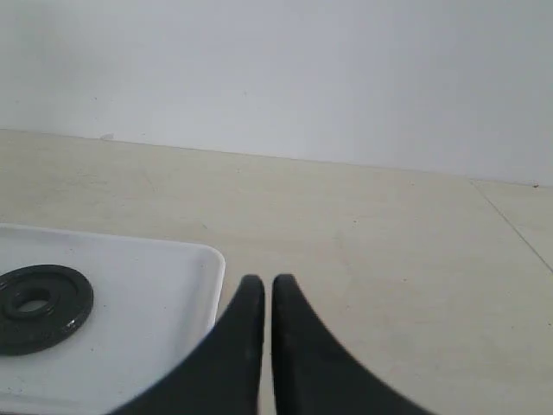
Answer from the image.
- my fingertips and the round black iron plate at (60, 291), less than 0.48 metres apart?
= Yes.
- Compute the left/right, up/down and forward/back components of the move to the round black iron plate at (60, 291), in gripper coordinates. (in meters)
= left: 0.176, then down: 0.135, then forward: 0.207
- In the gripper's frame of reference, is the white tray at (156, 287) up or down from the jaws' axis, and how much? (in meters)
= down: 0.150
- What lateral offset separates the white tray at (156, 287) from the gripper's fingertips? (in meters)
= left: 0.105
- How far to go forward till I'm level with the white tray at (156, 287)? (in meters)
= 0.235
